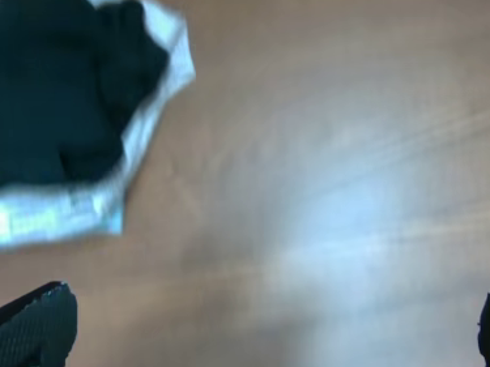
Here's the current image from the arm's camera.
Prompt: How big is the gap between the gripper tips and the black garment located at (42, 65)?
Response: 36.0 centimeters

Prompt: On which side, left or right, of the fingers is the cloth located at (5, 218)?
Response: left

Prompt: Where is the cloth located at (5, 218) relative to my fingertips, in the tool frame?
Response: left by 26.3 centimeters, down by 15.9 centimeters, forward by 26.4 centimeters

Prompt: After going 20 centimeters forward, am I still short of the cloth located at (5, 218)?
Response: yes

